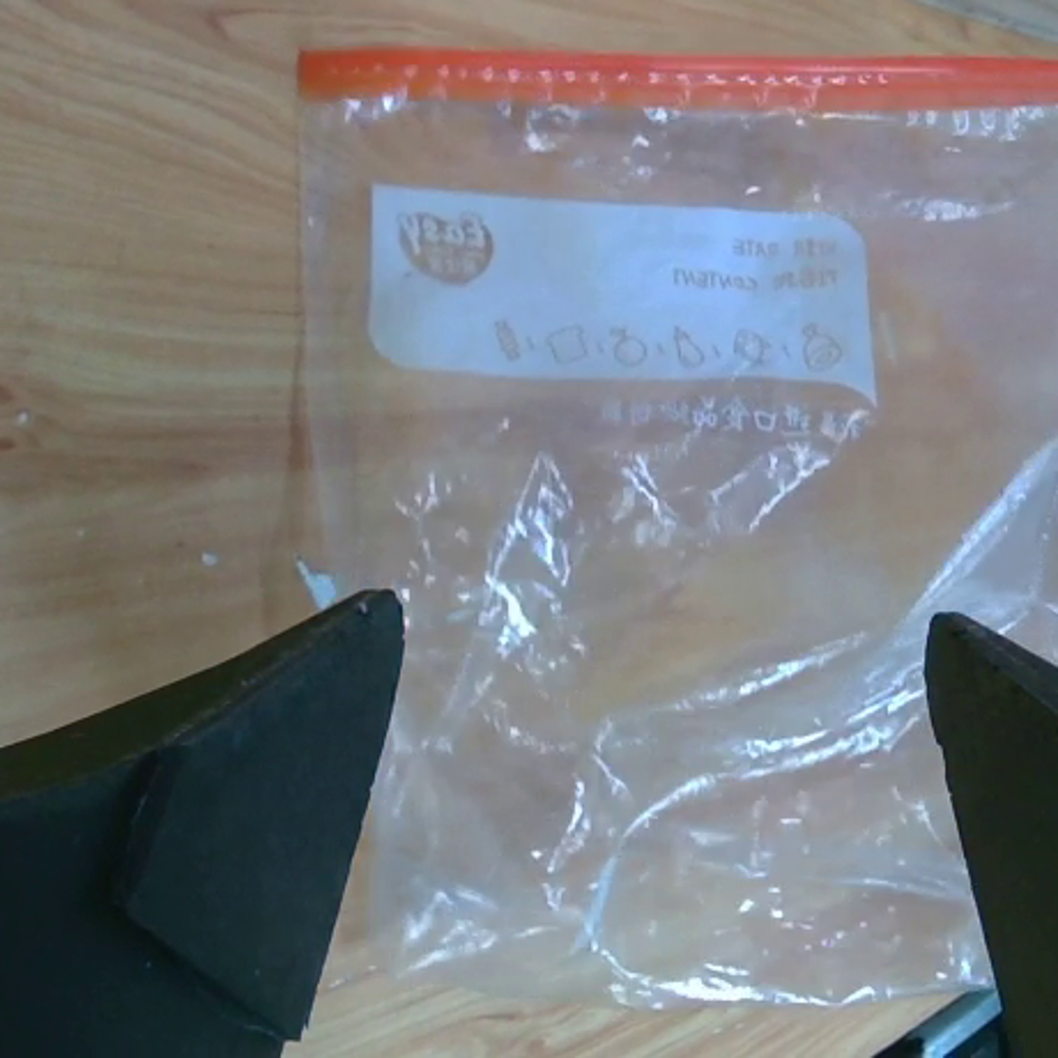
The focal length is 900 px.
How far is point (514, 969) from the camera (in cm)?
27.3
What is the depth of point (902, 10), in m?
0.39
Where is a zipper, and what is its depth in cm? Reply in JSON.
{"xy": [334, 74], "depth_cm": 24.7}
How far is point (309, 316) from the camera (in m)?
0.24
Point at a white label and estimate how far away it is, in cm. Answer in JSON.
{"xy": [493, 286], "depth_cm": 26.8}
